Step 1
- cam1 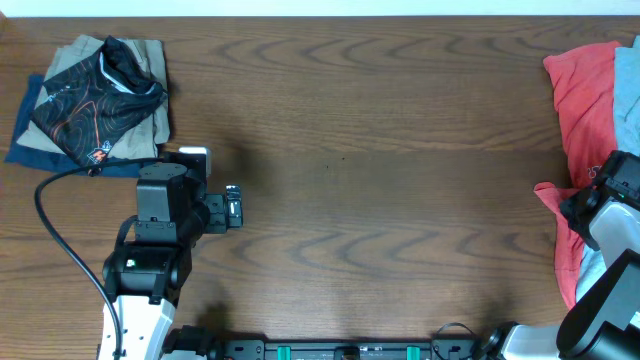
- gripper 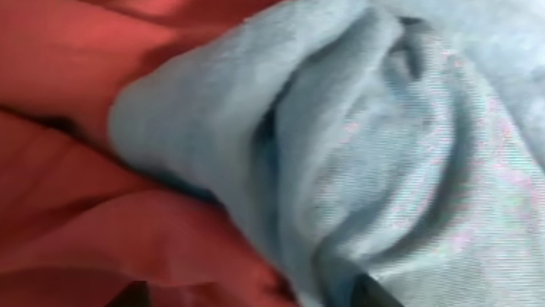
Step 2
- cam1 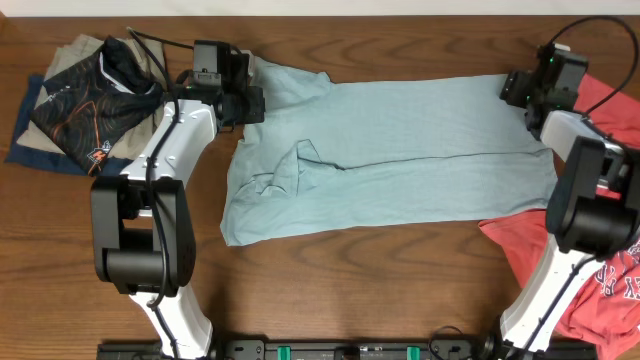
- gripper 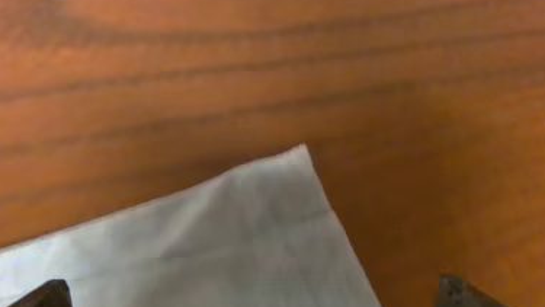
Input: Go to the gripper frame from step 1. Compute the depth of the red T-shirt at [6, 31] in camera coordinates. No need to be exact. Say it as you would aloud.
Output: one hundred three millimetres
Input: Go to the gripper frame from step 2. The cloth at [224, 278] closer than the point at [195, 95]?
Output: yes
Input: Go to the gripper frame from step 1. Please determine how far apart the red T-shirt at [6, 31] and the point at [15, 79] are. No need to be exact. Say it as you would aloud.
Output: eleven millimetres
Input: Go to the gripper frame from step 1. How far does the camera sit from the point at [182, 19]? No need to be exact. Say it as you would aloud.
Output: one hundred seventeen millimetres
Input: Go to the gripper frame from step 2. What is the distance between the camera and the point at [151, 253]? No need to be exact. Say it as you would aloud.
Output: one hundred thirty-one millimetres
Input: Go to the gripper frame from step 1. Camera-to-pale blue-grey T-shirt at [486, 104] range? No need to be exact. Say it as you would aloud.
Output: one hundred eight millimetres
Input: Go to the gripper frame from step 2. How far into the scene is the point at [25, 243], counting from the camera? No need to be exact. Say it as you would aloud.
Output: one hundred thirty-three millimetres
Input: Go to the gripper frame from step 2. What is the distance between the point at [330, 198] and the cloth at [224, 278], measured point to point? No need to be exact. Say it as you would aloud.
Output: thirty-seven millimetres
